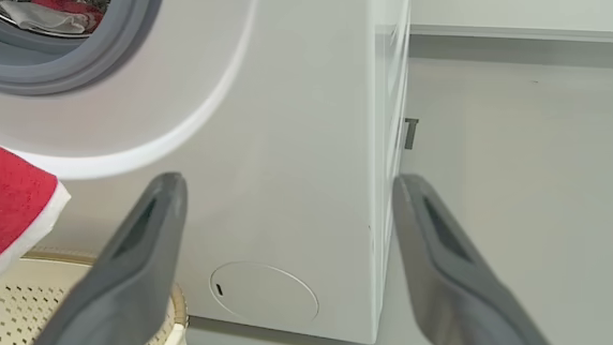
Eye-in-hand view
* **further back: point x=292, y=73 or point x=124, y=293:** point x=292, y=73
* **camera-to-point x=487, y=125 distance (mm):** 809
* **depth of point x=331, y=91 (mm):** 328
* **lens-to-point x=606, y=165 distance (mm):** 733
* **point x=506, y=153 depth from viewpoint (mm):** 762
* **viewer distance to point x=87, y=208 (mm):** 451
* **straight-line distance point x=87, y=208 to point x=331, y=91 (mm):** 254
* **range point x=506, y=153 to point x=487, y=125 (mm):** 65
